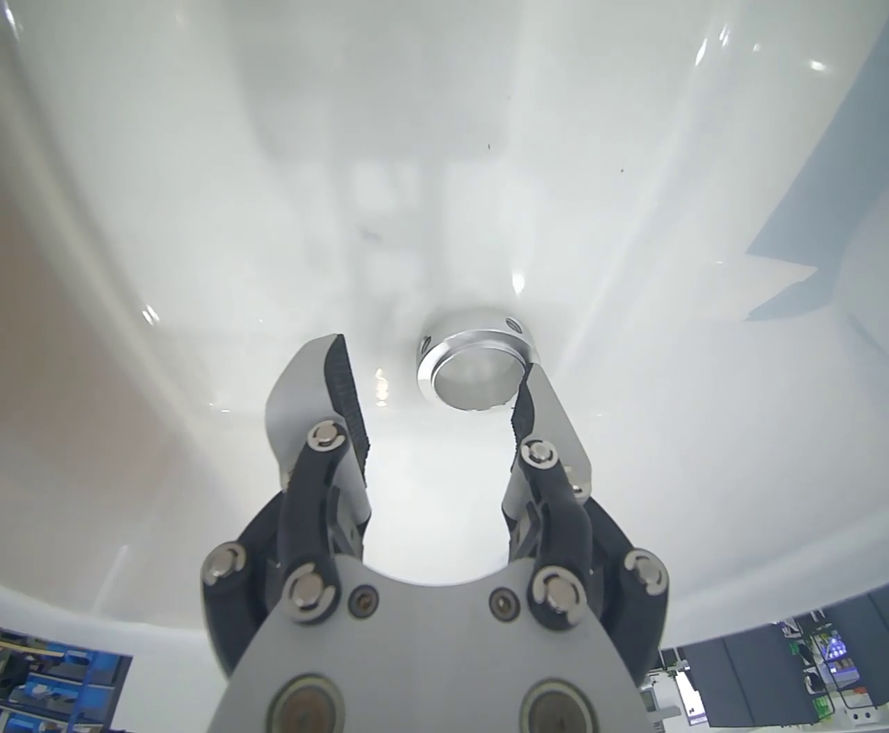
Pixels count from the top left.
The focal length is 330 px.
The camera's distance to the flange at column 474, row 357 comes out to 5.1 inches.
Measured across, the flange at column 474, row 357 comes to 1.8 inches.
